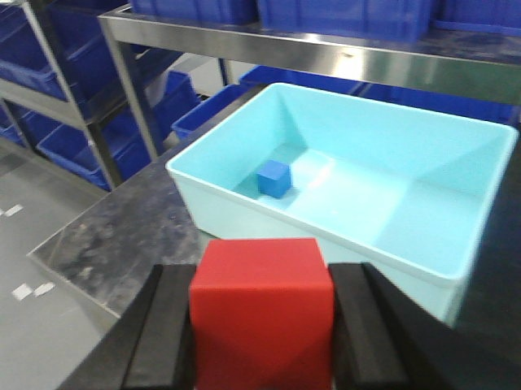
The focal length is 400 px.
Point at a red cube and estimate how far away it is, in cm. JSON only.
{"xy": [263, 313], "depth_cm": 9.4}
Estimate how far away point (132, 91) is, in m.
1.082
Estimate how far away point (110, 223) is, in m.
0.551
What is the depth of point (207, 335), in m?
0.096
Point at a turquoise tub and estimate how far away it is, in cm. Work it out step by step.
Location: (235, 214)
Edge pixels: (205, 134), (483, 227)
Apparent size = sqrt((483 - 205)**2 + (227 - 134)**2) = 293 px
Actual size ~ 31.8 cm
Depth = focal length * actual size / apparent size = 400 * 31.8 / 293 = 43.4 cm
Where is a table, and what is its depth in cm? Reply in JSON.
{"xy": [122, 235], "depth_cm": 52.9}
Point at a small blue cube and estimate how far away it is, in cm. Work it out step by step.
Location: (273, 179)
Edge pixels: (273, 160), (273, 197)
Apparent size = 197 - 160 = 37 px
Actual size ~ 5.1 cm
Depth = focal length * actual size / apparent size = 400 * 5.1 / 37 = 55.1 cm
